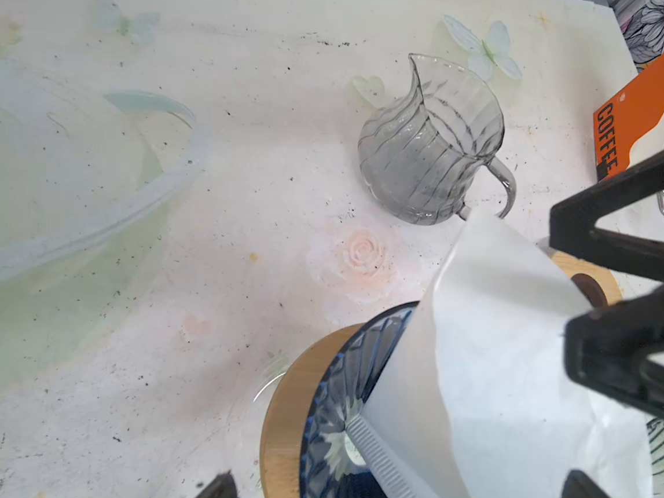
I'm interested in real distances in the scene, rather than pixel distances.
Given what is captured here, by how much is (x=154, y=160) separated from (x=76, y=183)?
0.05 m

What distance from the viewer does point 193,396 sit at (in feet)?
0.87

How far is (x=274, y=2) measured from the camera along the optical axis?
1.262ft

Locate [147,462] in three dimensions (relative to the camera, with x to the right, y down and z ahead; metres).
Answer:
(-0.105, 0.119, 0.248)

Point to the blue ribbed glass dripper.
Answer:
[338,420]

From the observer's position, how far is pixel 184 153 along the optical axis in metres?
0.32

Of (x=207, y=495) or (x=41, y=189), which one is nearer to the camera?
(x=207, y=495)

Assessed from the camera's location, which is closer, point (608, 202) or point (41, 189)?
point (608, 202)

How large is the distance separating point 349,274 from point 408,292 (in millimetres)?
55

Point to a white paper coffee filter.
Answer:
(492, 373)

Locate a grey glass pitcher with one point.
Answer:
[430,143]

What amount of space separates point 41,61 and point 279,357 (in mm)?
243

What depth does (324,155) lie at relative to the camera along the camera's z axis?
350 millimetres

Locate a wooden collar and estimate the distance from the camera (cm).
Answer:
[283, 422], 15.8 cm

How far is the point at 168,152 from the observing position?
12.28 inches

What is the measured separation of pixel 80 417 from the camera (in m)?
0.25

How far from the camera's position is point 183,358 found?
0.889 feet

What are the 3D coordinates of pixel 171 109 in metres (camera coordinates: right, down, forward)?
(-0.114, -0.095, 0.323)

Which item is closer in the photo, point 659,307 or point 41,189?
point 659,307

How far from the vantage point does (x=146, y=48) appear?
1.092 ft

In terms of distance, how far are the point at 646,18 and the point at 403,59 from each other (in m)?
0.55
